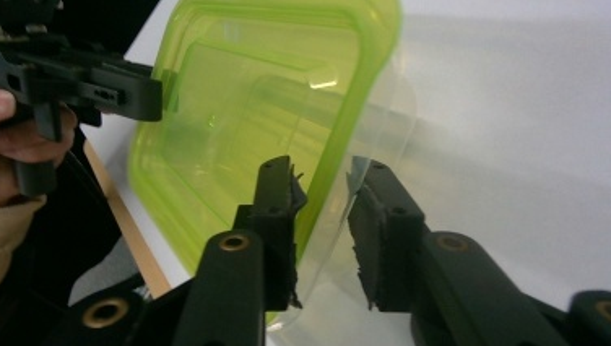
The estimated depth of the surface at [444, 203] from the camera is 134 millimeters.
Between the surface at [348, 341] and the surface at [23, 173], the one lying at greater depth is the surface at [23, 173].
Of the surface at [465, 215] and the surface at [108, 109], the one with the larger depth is the surface at [108, 109].
